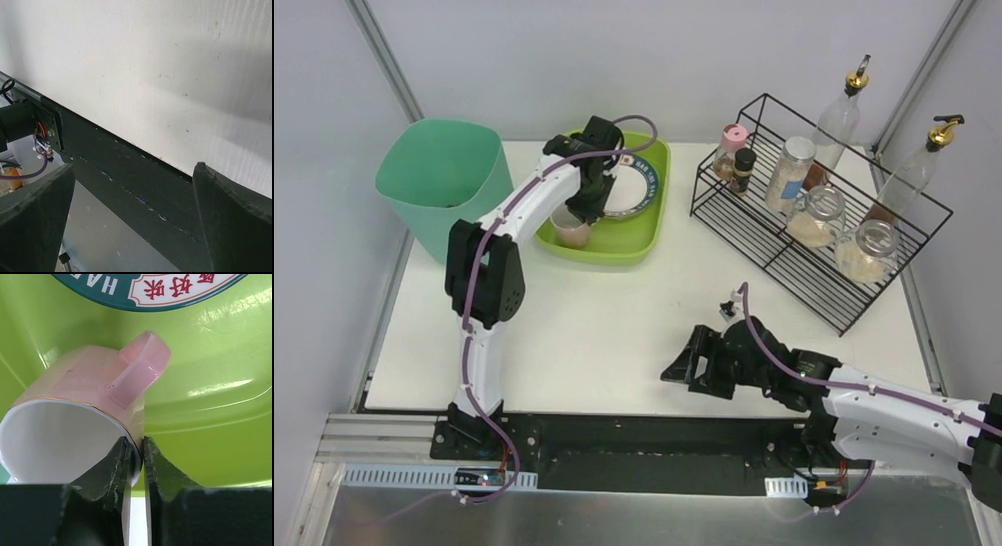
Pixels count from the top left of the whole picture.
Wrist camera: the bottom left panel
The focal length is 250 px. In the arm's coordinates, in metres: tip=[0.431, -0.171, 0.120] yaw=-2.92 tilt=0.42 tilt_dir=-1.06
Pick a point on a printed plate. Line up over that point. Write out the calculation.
Printed plate: pixel (164, 288)
Going straight down, the gripper lands at: (153, 384)
Error right in the image ~ 0.010 m
Error up in the image ~ 0.084 m
Image right, in the arm's axes = (cos(yaw), sin(yaw)) = (cos(-2.92), sin(-2.92)) = (-0.976, -0.220)
Image up, in the arm's axes = (-sin(yaw), cos(yaw)) = (0.220, -0.976)
Move = error right * image right + error up * image up = 0.010 * (-0.976, -0.220) + 0.084 * (0.220, -0.976) = (0.009, -0.084) m
Goal = tip + move = (0.431, -0.171) + (0.009, -0.084) = (0.440, -0.255) m
Distance to move = sqrt(0.009**2 + (-0.084)**2) = 0.084 m
Lined up to begin with (within 0.02 m)? 0.084 >= 0.02, so no
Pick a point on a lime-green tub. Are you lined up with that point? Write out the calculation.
Lime-green tub: pixel (260, 410)
Going straight down, the gripper lands at: (153, 384)
Error right in the image ~ 0.098 m
Error up in the image ~ -0.015 m
Image right, in the arm's axes = (cos(yaw), sin(yaw)) = (cos(-2.92), sin(-2.92)) = (-0.976, -0.220)
Image up, in the arm's axes = (-sin(yaw), cos(yaw)) = (0.220, -0.976)
Move = error right * image right + error up * image up = 0.098 * (-0.976, -0.220) + (-0.015) * (0.220, -0.976) = (-0.099, -0.007) m
Goal = tip + move = (0.431, -0.171) + (-0.099, -0.007) = (0.332, -0.178) m
Distance to move = sqrt((-0.099)**2 + (-0.007)**2) = 0.099 m
Lined up (within 0.02 m)? 0.099 >= 0.02, so no
